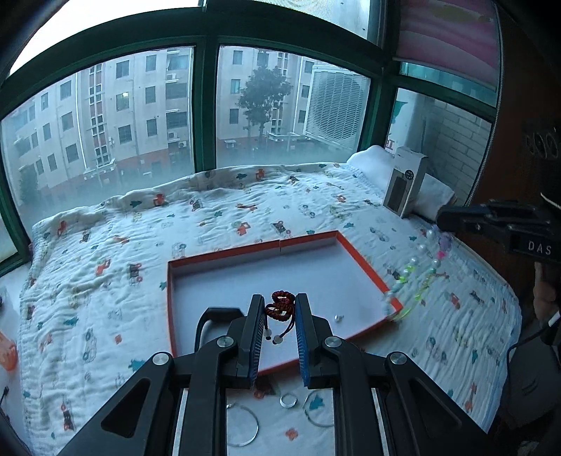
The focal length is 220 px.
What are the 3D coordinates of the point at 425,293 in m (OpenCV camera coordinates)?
(0.262, 0.090, 0.321)

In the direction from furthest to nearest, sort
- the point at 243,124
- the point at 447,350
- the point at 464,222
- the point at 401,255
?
the point at 243,124 > the point at 401,255 > the point at 447,350 > the point at 464,222

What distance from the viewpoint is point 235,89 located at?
1.386 feet

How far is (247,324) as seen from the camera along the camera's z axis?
9.3 cm

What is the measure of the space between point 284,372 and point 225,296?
134 mm

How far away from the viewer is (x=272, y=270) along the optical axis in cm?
34.2

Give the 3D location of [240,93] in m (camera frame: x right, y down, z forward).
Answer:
(-0.102, -0.375, 0.434)

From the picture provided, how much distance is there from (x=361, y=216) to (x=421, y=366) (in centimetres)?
36.9

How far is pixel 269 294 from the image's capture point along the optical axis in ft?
1.00

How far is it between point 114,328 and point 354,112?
0.89 metres

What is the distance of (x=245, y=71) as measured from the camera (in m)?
0.40

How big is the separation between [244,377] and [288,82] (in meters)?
0.64

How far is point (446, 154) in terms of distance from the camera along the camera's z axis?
910mm

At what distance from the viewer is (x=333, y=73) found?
0.51m

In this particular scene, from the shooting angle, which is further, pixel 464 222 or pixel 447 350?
pixel 447 350

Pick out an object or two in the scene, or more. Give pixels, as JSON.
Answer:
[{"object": "red braided cord", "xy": [279, 307]}]

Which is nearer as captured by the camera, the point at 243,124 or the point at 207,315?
the point at 207,315

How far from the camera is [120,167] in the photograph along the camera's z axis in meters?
0.39
